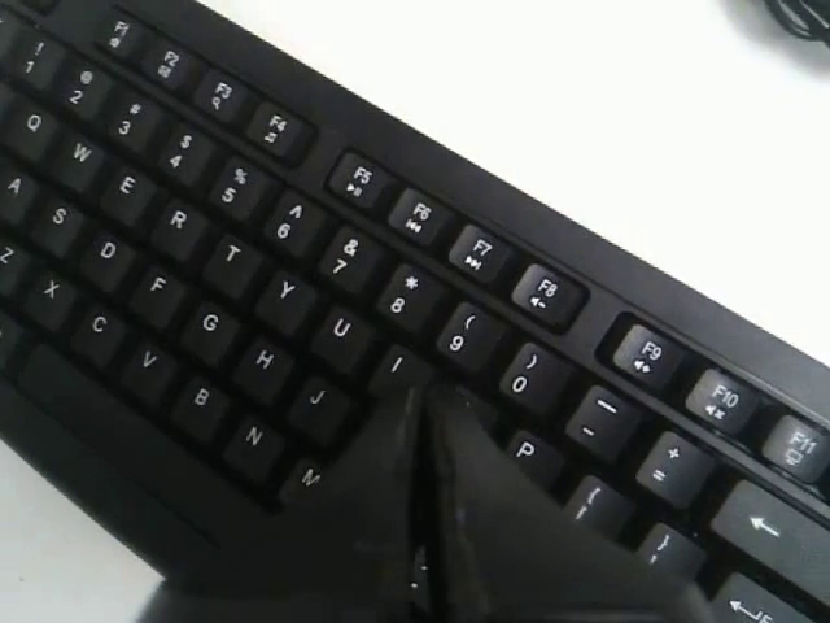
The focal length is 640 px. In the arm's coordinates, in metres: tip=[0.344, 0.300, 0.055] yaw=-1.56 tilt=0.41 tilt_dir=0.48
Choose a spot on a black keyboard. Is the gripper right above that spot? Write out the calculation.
Black keyboard: at (243, 256)
Going straight down, the gripper lands at: (450, 419)
Offset right in the picture ≈ -0.059 m
Offset up in the picture ≈ 0.042 m
Picture right, in the arm's axes = (cos(yaw), sin(yaw)) = (cos(-1.56), sin(-1.56)) = (0.011, -1.000)
Picture up, in the arm's axes = (-sin(yaw), cos(yaw)) = (1.000, 0.011)
Move = offset right · picture right + offset up · picture up = -0.059 · (0.011, -1.000) + 0.042 · (1.000, 0.011) = (0.041, 0.059) m
Goal = tip + move = (0.344, 0.300) + (0.041, 0.059) = (0.385, 0.359) m
Length of the move = √(0.041² + 0.059²) = 0.072 m
Lined up (within 0.02 m)? 0.072 ≥ 0.02, so no
